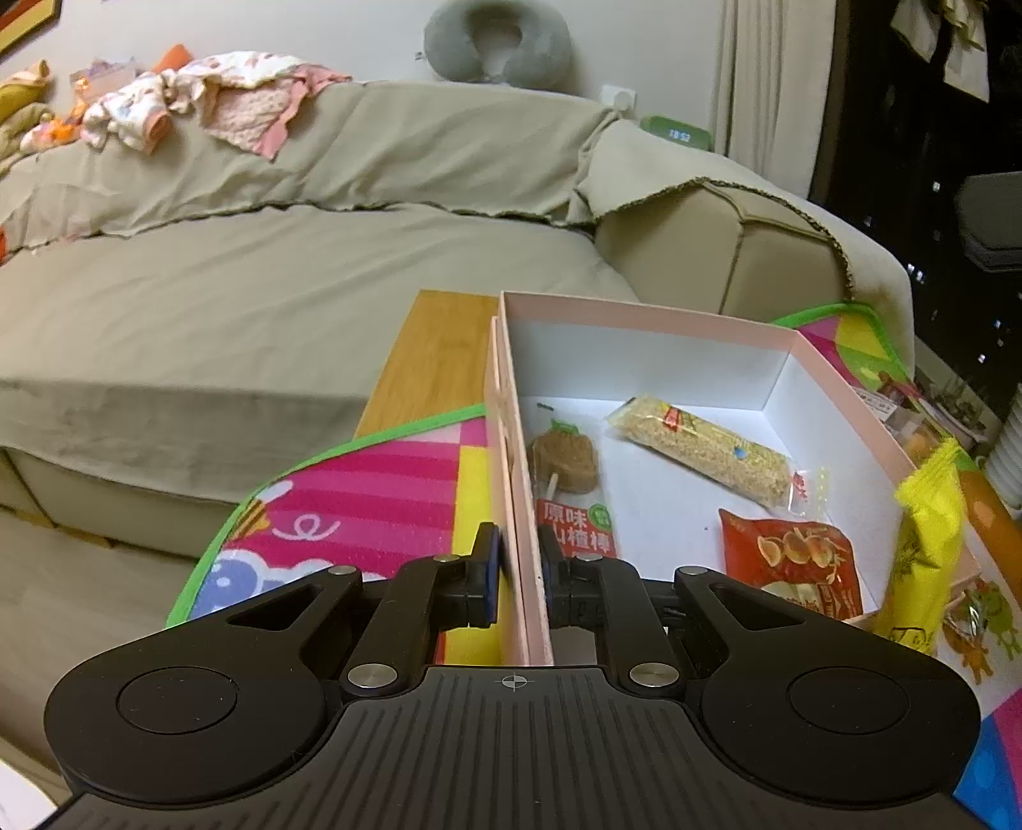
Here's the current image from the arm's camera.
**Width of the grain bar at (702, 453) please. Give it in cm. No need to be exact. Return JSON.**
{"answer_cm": 3}

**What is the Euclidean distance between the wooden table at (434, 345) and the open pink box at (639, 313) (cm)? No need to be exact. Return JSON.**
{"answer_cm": 16}

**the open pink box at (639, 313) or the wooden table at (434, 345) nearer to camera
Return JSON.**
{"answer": "open pink box"}

